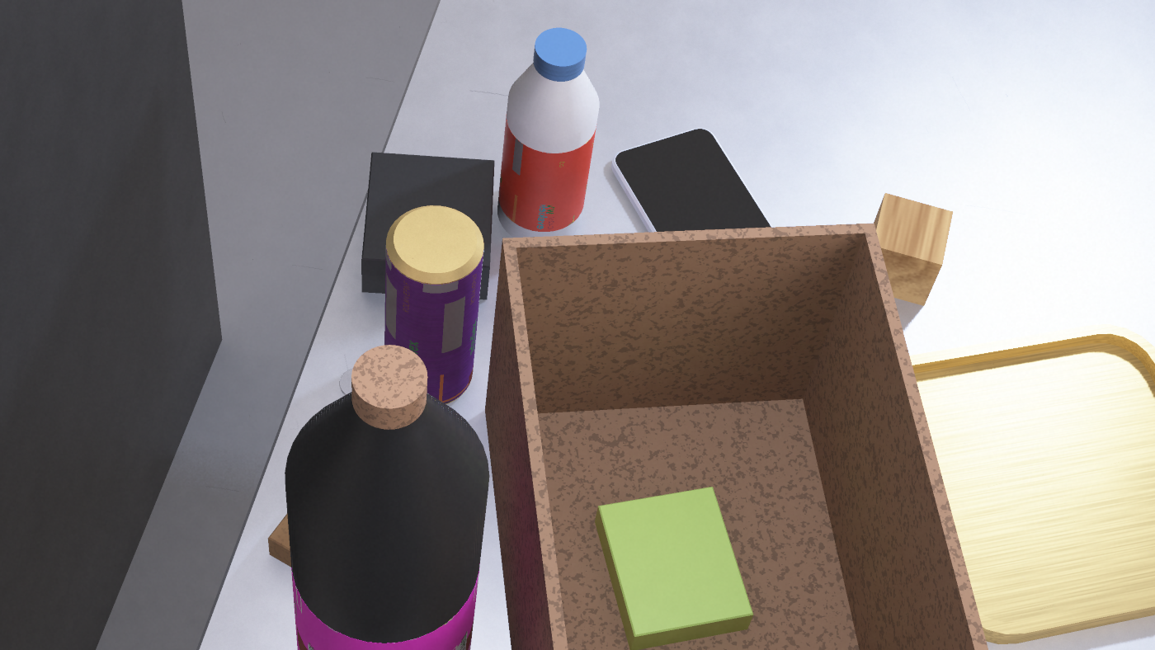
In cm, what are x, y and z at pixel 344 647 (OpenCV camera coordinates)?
(-10.7, 14.8, 82.9)

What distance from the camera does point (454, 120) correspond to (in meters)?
1.20

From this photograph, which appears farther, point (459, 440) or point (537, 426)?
point (537, 426)

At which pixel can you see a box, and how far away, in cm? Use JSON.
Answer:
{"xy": [672, 568], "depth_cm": 100.1}

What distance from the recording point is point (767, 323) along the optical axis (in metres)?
1.02

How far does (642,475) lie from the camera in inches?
41.59

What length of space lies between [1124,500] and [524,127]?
42.2 cm

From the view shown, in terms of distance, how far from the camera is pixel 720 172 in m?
1.19

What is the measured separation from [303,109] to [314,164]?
0.292 feet

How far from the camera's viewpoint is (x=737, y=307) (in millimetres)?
1005

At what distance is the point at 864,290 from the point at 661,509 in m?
0.17

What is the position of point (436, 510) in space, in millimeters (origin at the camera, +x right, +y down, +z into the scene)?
(-59, 77, 751)

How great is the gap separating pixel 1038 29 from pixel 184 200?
2.774ft

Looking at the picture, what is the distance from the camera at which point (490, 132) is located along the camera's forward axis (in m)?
1.20

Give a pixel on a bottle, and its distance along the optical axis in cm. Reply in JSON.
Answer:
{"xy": [549, 140], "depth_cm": 106.2}

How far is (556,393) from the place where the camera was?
1.06 meters

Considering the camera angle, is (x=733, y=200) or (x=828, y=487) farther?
(x=733, y=200)

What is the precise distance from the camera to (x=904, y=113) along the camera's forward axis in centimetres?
124.2

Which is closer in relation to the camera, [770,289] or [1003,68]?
[770,289]
